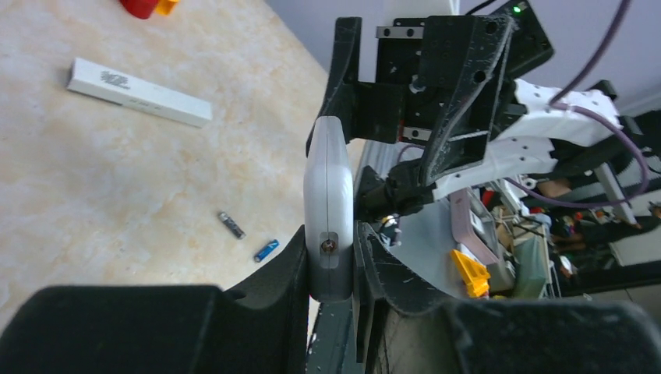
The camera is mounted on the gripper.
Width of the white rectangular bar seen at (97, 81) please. 1.3 in.
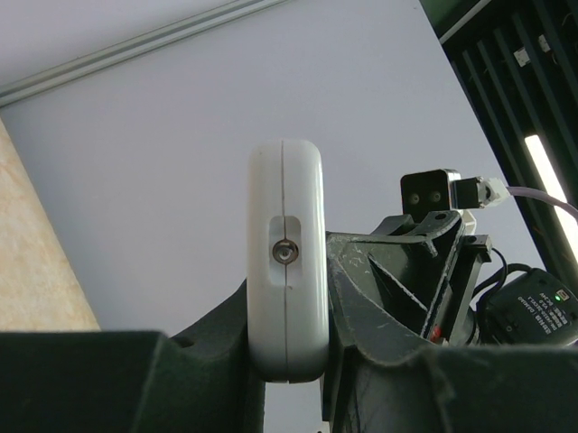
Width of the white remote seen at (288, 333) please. 0.7 in.
